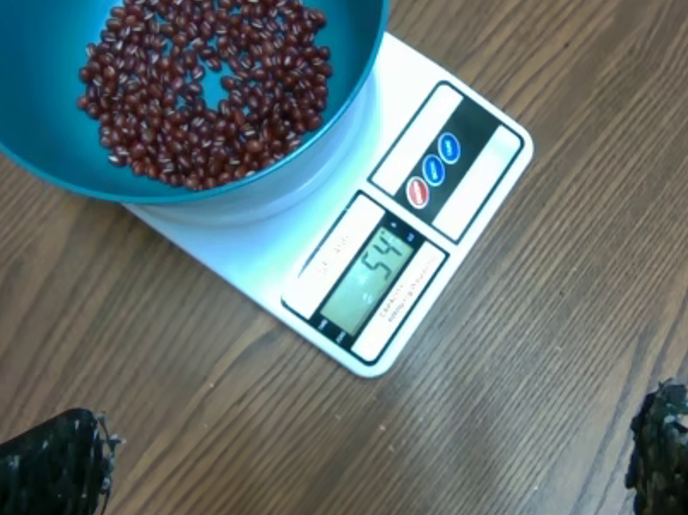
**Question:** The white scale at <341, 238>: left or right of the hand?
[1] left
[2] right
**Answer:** 1

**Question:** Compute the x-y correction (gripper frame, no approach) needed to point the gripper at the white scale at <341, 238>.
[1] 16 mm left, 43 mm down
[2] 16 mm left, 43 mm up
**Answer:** 1

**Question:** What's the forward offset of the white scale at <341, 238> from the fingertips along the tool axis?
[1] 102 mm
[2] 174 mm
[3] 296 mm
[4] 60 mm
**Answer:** 2

